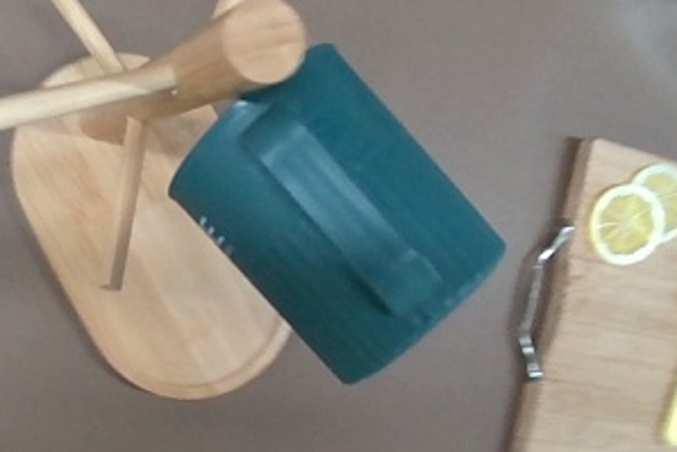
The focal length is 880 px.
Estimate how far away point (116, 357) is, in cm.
53.0
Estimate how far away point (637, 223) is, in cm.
62.9
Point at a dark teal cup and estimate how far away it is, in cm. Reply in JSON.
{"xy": [314, 189], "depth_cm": 26.4}
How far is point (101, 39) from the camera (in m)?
0.393
